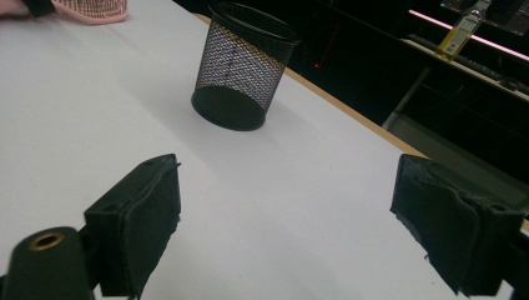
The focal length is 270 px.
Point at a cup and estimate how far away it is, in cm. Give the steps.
Position in the image: (243, 75)
Opposite edges: (202, 54), (279, 82)
Span in the image = √((279 - 202)² + (82 - 54)²) = 82 px
True span ≈ 7.6 cm
Depth = focal length × true span / span in the image = 270 × 7.6 / 82 = 25.0 cm
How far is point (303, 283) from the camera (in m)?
0.16
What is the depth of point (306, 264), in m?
0.17
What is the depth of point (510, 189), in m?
1.32
